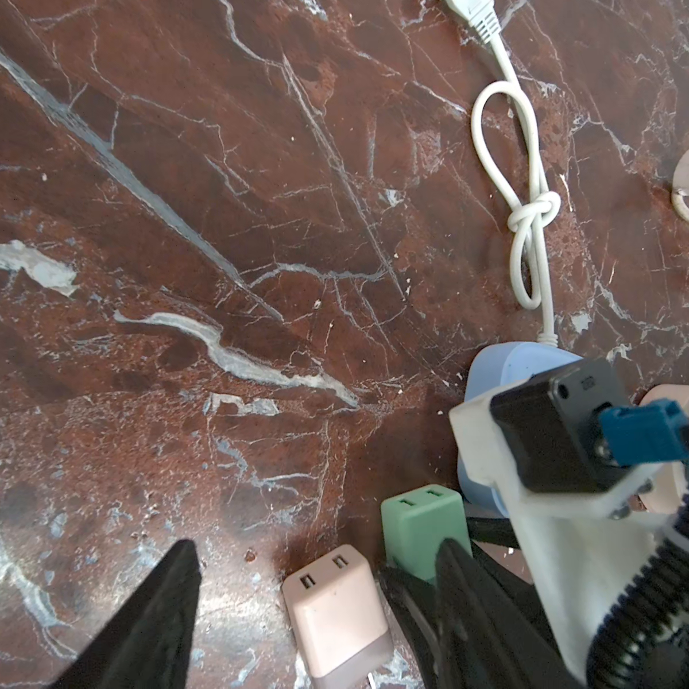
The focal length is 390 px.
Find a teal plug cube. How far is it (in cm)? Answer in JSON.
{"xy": [422, 515], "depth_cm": 19.8}
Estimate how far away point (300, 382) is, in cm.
20.3
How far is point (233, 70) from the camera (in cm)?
19.9
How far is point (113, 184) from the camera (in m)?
0.175
